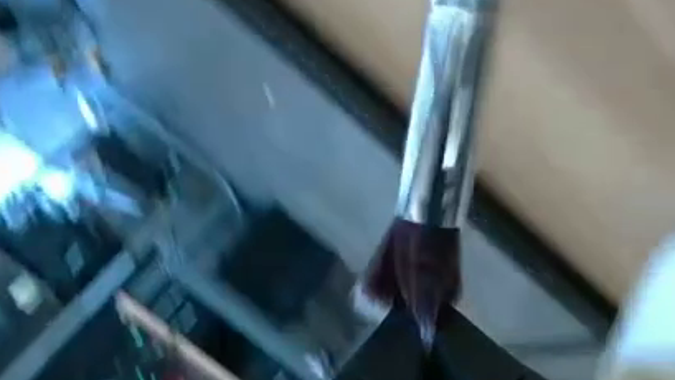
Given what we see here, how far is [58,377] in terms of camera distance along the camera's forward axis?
3.039 m

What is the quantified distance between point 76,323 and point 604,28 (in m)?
3.421

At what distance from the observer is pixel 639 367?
0.772ft

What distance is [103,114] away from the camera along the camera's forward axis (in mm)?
3066

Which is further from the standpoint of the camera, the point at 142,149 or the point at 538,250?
the point at 142,149

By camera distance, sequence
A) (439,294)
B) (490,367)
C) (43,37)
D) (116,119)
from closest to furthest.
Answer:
(490,367) → (439,294) → (43,37) → (116,119)

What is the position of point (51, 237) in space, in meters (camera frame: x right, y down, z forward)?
(-1.638, 0.277, 3.166)

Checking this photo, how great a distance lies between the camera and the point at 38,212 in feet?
10.500

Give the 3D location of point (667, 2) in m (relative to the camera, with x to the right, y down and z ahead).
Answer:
(0.129, -0.073, 0.206)

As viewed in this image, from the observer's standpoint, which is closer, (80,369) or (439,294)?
(439,294)

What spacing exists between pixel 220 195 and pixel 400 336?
3025 mm

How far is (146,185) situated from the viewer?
3.139 meters

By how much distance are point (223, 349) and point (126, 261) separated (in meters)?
0.846

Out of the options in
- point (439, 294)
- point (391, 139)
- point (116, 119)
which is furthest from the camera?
point (116, 119)

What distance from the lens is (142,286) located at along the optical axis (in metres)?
2.779

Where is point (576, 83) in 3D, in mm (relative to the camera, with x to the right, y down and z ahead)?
(115, -51, 254)

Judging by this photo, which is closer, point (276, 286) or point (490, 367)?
point (490, 367)

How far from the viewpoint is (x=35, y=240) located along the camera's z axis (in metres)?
3.141

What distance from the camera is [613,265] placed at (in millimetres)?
322

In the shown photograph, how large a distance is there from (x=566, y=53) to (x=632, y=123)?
1.85 inches

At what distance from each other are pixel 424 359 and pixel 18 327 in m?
3.573

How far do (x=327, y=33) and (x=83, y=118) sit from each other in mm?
3161

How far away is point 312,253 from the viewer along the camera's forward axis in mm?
2751
